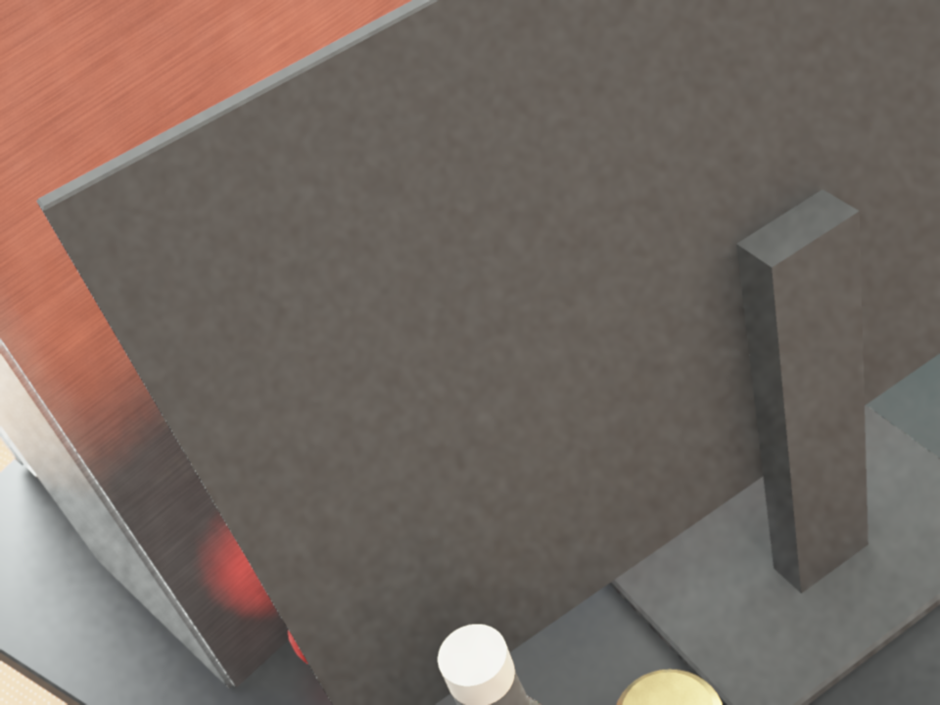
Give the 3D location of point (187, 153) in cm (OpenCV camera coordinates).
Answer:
(-9.7, -6.9, 44.3)

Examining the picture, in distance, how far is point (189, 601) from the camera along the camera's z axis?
787 millimetres

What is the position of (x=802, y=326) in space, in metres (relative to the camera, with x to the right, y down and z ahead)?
(0.166, -0.013, 0.644)

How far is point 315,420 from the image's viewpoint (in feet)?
1.768

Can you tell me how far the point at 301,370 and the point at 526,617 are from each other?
0.241 meters

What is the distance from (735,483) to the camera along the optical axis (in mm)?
736

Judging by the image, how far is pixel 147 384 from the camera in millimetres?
484

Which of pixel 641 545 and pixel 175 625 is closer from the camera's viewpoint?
pixel 641 545

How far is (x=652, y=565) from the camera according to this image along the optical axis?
830mm

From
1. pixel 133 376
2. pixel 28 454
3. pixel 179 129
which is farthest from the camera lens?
pixel 28 454

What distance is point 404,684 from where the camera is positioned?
0.668 metres

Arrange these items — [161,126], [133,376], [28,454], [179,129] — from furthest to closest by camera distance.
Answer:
[28,454]
[133,376]
[161,126]
[179,129]

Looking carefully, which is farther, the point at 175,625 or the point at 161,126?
the point at 175,625

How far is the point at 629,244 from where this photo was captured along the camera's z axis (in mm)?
585

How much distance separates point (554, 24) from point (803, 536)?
38.3 centimetres

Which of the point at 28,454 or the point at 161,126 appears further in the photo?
the point at 28,454

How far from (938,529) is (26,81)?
58.5 centimetres

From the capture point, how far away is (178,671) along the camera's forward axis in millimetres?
869

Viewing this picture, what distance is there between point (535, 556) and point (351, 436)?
0.160 m

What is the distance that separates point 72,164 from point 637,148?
26.9cm

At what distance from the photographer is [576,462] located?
25.50 inches

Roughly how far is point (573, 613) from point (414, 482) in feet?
0.911

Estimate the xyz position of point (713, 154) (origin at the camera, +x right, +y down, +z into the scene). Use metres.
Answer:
(0.110, -0.090, 0.584)
